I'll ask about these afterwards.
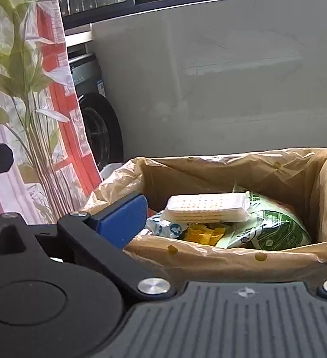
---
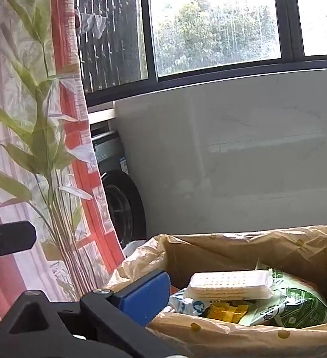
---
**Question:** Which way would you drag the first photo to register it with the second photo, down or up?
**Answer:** down

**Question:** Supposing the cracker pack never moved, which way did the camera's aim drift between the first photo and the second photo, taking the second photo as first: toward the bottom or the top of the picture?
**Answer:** the bottom

